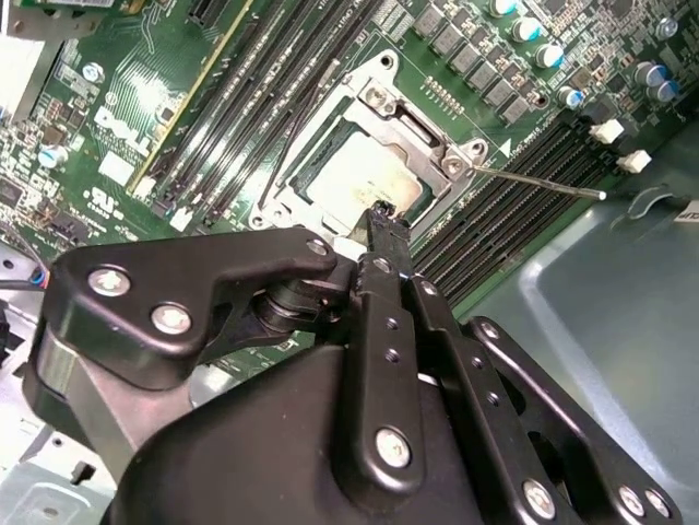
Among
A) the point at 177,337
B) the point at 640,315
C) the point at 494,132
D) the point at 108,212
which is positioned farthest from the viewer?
the point at 108,212

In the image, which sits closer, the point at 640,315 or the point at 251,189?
the point at 640,315

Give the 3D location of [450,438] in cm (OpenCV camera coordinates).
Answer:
(1.9, 3.3, 8.1)

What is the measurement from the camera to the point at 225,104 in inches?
7.21

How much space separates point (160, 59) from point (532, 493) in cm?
19.6

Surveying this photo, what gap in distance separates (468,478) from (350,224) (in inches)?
5.70

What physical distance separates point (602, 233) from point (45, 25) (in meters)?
0.231

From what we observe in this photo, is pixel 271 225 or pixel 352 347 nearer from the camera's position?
pixel 352 347

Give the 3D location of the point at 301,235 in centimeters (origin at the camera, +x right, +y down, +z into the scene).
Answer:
(-1.2, -0.7, 11.5)

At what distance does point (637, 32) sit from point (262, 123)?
15.8cm

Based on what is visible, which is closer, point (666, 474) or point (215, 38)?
point (666, 474)

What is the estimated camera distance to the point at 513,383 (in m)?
0.107

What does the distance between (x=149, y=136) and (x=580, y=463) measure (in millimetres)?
200

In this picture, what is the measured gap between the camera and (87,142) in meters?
0.195

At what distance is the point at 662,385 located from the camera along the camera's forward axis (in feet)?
0.456

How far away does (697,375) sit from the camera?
0.133 meters

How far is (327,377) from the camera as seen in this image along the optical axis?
8.0cm

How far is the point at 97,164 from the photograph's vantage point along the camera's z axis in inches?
7.88

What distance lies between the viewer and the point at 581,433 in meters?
0.093

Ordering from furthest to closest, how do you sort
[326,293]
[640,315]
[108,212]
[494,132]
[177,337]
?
[108,212]
[494,132]
[640,315]
[326,293]
[177,337]

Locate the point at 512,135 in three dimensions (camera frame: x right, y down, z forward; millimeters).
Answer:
(73, -56, 192)

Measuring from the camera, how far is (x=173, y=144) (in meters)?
0.180

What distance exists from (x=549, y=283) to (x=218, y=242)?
0.562ft
